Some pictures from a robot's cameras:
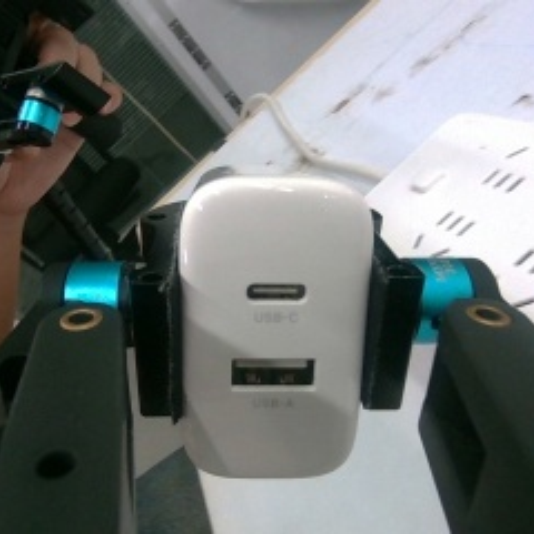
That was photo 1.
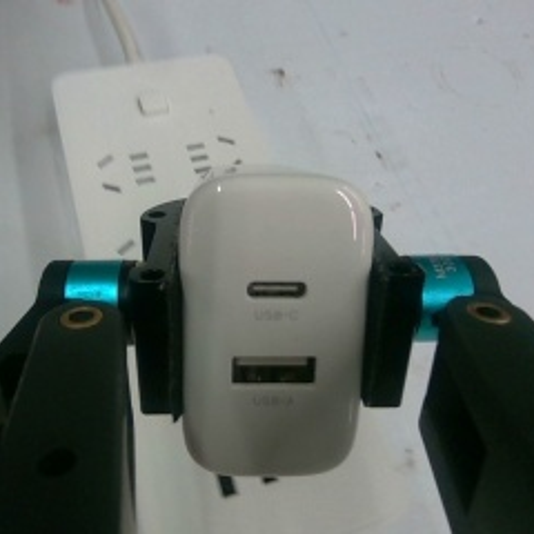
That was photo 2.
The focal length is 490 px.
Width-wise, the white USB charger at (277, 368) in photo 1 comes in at 32 millimetres.
